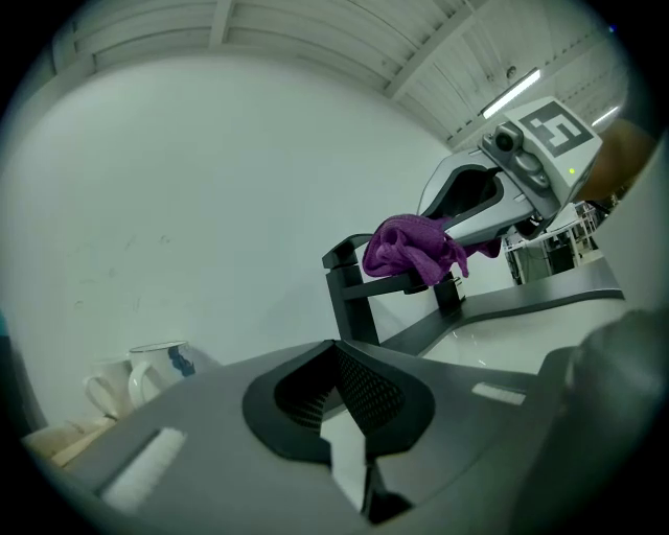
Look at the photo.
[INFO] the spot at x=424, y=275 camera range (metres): 0.106
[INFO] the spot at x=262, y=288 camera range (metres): 0.234
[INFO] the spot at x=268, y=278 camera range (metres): 0.241
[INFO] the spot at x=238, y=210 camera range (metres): 0.247
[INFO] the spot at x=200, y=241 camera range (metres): 0.206
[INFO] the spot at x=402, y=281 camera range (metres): 0.135
